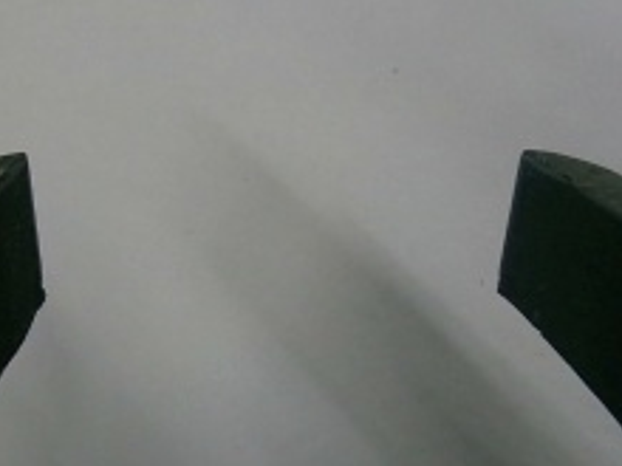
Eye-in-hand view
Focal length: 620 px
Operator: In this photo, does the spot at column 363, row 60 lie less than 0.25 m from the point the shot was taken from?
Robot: Yes.
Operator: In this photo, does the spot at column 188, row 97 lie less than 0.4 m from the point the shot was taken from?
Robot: Yes.
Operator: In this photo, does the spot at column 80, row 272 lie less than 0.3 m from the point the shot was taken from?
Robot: Yes.
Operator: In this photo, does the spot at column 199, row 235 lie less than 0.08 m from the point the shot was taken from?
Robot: No.
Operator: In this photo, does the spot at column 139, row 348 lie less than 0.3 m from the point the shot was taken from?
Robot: Yes.
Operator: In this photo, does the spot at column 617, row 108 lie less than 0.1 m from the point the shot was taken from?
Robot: No.
